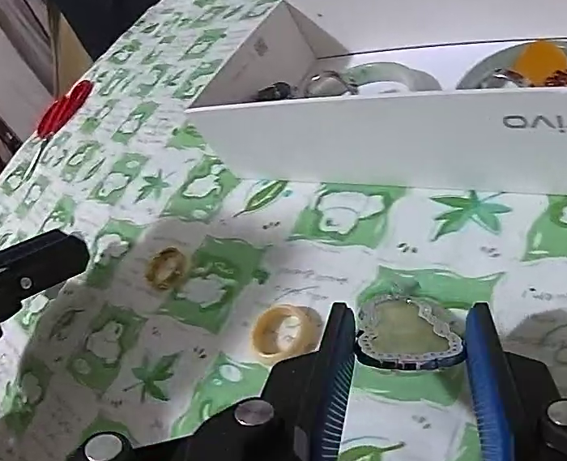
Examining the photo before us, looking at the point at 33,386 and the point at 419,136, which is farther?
the point at 33,386

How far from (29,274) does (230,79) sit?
0.133m

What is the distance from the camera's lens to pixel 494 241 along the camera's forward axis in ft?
0.482

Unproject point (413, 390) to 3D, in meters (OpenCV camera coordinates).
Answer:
(0.035, 0.046, 0.133)

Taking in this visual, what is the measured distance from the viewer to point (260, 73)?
249mm

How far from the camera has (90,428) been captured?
19.5 centimetres

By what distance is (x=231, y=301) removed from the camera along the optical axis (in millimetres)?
195

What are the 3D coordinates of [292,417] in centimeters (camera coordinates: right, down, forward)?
(0.0, 3.2, 8.2)

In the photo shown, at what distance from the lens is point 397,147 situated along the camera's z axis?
16.7 centimetres

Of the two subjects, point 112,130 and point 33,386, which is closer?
point 33,386

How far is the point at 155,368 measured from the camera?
0.195m

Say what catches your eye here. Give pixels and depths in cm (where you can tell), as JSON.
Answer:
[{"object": "open white box", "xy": [413, 143], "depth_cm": 16.1}, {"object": "cream ring", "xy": [283, 330]}, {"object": "gold ring", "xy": [168, 271]}]

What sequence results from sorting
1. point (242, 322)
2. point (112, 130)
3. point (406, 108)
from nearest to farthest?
point (406, 108)
point (242, 322)
point (112, 130)

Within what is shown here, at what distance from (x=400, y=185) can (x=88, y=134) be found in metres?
0.329

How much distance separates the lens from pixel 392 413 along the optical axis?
13.2cm

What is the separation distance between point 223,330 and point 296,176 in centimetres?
7.4

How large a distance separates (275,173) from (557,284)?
13.4 centimetres

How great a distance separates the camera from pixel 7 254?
225 mm
